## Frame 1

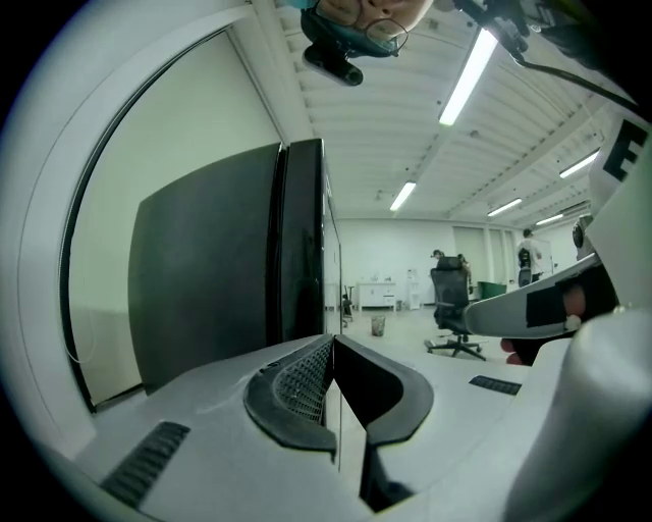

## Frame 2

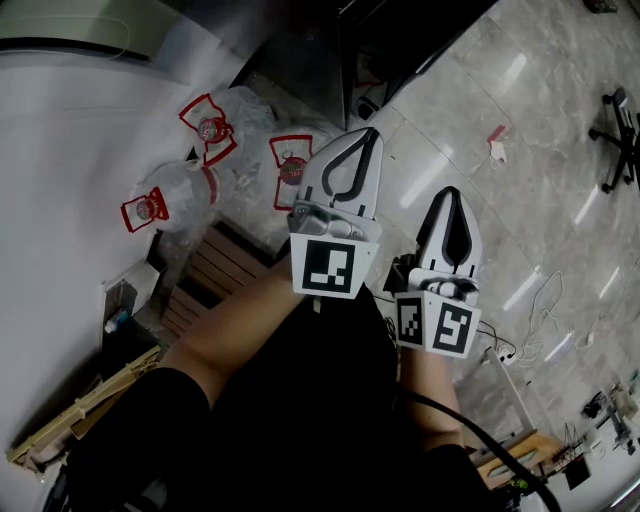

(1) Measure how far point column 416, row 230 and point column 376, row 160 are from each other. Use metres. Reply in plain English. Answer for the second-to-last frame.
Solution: As the crow flies, point column 416, row 230 to point column 376, row 160 is 2.78 m.
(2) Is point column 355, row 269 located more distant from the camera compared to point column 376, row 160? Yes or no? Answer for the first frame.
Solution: Yes.
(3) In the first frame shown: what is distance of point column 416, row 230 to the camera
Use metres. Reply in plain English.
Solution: The z-distance from the camera to point column 416, row 230 is 4.37 m.
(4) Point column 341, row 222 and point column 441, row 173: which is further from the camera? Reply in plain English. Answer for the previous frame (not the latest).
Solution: Of point column 341, row 222 and point column 441, row 173, the more distant from the viewpoint is point column 341, row 222.
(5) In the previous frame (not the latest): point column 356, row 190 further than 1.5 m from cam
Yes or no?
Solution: Yes.
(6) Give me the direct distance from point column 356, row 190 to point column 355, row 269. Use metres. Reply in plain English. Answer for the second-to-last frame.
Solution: The direct distance between point column 356, row 190 and point column 355, row 269 works out to 2.12 m.
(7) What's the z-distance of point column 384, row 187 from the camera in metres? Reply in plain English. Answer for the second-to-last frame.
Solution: From the look of it, point column 384, row 187 is 3.39 m from the camera.
